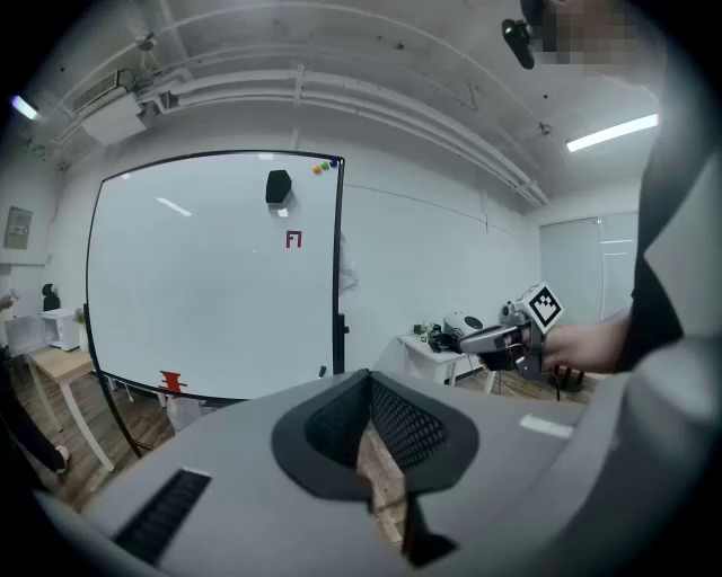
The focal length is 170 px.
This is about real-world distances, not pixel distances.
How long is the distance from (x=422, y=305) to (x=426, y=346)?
51.3cm

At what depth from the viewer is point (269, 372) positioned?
1.667 feet

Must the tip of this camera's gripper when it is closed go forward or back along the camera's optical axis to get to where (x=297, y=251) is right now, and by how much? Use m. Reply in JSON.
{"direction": "forward", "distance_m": 0.416}

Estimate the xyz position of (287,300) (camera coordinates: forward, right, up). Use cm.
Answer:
(52.3, -24.6, -4.2)

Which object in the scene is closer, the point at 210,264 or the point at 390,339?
the point at 210,264

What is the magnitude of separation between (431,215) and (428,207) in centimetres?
9.4

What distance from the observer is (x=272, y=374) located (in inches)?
20.13

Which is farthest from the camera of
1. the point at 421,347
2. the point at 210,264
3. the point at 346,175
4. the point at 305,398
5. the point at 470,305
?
the point at 470,305

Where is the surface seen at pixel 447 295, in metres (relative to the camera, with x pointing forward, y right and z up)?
(1.797, 0.944, -0.094)

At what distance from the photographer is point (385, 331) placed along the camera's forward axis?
1.587m

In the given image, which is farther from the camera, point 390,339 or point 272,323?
point 390,339

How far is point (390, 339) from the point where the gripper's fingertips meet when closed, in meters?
1.590

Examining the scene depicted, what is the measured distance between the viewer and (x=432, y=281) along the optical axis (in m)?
1.726

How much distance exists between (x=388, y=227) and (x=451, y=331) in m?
1.119

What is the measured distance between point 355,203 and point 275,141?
1013 mm

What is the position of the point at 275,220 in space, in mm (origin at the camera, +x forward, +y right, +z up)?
(498, -284, 220)

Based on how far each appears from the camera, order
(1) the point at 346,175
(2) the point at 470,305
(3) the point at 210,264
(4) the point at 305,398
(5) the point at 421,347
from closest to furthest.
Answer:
(4) the point at 305,398 < (3) the point at 210,264 < (5) the point at 421,347 < (1) the point at 346,175 < (2) the point at 470,305

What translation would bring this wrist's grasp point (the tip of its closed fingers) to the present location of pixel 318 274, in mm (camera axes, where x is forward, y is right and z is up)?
(440, -155, 97)

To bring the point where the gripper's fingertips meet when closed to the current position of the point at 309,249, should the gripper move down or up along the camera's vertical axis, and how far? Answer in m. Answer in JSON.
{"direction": "up", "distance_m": 0.178}

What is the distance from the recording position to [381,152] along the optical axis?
1514 mm

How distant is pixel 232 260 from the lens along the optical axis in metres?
0.463

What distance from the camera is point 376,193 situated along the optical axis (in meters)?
1.511

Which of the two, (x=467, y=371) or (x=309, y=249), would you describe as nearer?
(x=309, y=249)

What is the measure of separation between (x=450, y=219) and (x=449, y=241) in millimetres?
280

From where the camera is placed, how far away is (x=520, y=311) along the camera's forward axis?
23.7 cm

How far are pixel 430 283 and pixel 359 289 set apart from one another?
77.6cm

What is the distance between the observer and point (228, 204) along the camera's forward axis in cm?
44.5
